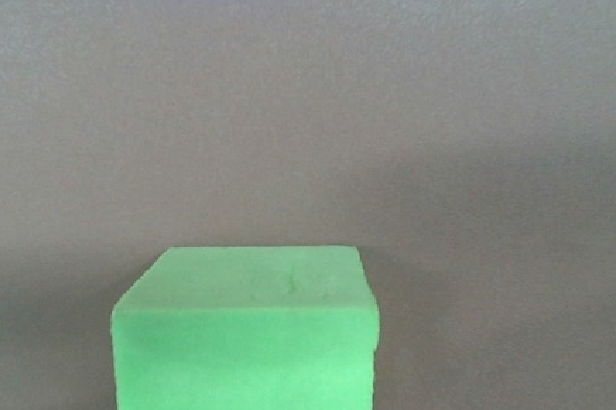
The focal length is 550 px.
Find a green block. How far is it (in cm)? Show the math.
Location: (245, 345)
Endpoints: (118, 398), (372, 396)
Apparent span = sqrt((372 - 118)^2 + (398 - 396)^2) = 254 px
Real span ≈ 5.6 cm
Depth = focal length * real span / apparent span = 550 * 5.6 / 254 = 12.1 cm
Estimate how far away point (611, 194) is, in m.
0.171
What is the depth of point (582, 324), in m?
0.181
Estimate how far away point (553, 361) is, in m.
0.184
